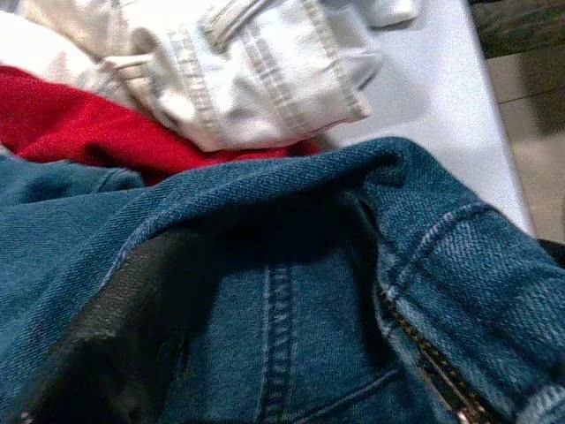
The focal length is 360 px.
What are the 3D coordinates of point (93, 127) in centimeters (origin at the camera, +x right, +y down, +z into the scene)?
(-10.7, -4.8, 19.8)

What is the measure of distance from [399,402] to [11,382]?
0.10m

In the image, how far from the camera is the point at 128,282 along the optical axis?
0.06 meters

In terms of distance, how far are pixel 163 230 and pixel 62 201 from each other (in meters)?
0.07

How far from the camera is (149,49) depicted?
0.18 m

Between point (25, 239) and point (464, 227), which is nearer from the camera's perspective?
point (464, 227)

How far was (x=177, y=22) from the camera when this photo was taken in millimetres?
171

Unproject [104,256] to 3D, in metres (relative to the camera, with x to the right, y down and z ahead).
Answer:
(-0.048, 0.011, 0.094)

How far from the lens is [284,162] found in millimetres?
96

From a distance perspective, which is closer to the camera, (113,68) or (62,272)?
(62,272)

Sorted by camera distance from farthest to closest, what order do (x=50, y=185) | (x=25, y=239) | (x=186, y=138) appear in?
(x=186, y=138), (x=50, y=185), (x=25, y=239)

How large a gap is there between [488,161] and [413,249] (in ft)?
0.42

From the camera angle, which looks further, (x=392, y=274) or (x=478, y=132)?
(x=478, y=132)

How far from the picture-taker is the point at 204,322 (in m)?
0.11

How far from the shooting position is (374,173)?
9.4 centimetres

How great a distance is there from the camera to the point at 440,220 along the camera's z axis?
0.240ft

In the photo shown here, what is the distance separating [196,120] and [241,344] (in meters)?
0.11

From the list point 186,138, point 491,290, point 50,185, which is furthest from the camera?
point 186,138

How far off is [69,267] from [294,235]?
65 mm

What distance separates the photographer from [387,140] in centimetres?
9.2

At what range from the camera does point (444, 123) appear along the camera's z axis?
0.631 ft

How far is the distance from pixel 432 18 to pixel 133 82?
185 mm

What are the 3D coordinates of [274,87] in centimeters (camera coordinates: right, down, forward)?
(-0.4, -5.5, 15.6)
